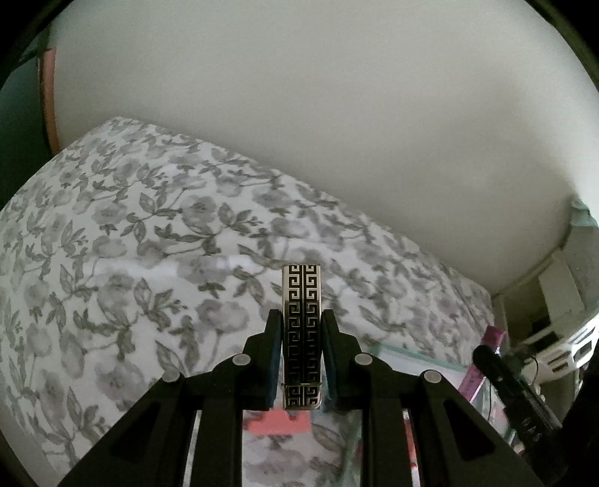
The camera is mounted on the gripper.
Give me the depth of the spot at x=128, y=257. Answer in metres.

0.265 meters

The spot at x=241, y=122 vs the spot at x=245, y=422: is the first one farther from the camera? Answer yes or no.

yes

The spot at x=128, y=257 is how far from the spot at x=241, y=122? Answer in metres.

0.368 meters

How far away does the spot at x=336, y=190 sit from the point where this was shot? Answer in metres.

0.502 meters

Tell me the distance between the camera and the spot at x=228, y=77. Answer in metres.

0.369 meters

